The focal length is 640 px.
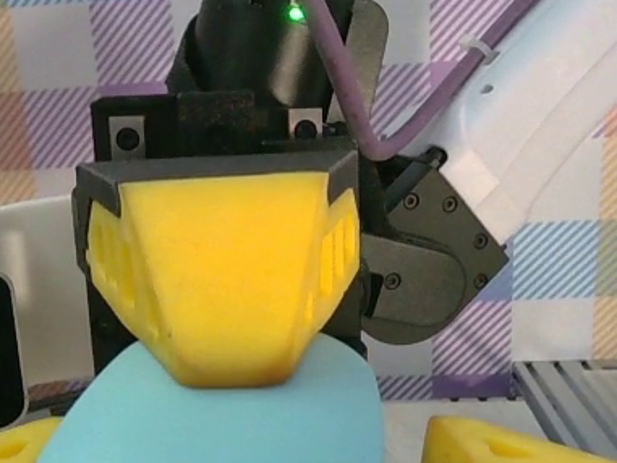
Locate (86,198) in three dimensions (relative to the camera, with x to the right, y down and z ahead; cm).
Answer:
(-4.5, -0.7, 12.5)

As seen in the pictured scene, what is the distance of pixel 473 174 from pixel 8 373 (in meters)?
0.184

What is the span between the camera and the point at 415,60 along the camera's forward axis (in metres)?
0.666

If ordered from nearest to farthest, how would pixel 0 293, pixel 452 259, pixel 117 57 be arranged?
pixel 0 293 < pixel 452 259 < pixel 117 57

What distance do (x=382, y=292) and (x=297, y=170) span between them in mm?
144

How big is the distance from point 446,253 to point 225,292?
174mm

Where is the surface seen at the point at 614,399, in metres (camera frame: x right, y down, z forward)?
(0.303, 0.166, 0.664)

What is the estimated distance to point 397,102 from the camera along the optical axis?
678 millimetres

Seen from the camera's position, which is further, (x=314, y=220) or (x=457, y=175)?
(x=457, y=175)

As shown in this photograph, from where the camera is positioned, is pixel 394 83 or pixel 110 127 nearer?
pixel 110 127

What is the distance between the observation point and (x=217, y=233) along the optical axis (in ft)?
0.301

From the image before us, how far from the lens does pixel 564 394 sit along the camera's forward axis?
67.7 cm

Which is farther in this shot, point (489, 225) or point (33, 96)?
point (33, 96)

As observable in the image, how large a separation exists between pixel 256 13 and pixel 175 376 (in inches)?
6.23

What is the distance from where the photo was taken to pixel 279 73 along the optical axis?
0.704 feet

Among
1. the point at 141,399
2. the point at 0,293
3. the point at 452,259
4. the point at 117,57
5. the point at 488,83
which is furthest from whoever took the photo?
the point at 117,57

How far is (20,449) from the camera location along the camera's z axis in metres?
0.076

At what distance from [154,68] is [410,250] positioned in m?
0.503

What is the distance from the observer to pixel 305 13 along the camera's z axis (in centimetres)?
20.5

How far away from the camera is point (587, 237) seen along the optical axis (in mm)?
709

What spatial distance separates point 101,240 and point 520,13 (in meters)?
0.232

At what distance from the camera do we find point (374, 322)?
245 millimetres

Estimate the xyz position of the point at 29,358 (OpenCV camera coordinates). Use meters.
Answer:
(-0.075, 0.034, 0.165)
